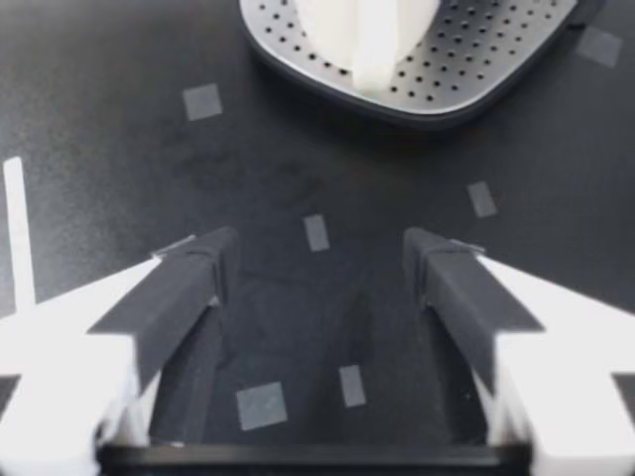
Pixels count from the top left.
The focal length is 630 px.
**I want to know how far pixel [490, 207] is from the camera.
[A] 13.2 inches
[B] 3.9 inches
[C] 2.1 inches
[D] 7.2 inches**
[A] 13.2 inches

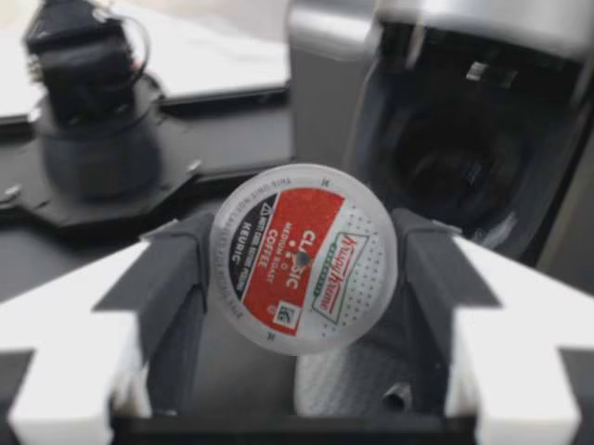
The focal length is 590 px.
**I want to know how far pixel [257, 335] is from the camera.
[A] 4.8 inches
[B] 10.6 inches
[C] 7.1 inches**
[A] 4.8 inches

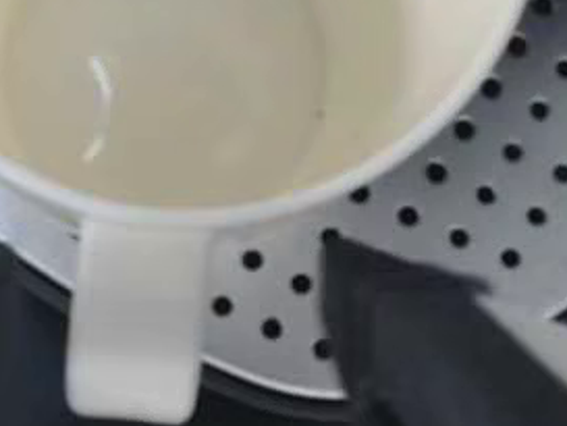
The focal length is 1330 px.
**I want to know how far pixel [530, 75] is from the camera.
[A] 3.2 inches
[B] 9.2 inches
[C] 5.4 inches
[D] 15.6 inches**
[B] 9.2 inches

